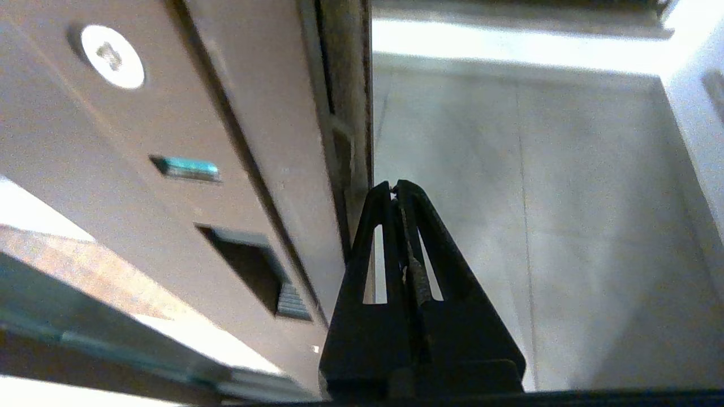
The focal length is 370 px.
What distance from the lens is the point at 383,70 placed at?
187.6 cm

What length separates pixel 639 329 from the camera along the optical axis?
116.1 cm

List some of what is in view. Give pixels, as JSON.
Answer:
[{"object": "recessed black handle", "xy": [248, 272]}]

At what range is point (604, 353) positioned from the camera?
1.13 metres

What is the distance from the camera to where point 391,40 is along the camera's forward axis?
1.96 metres

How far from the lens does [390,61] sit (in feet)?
6.20
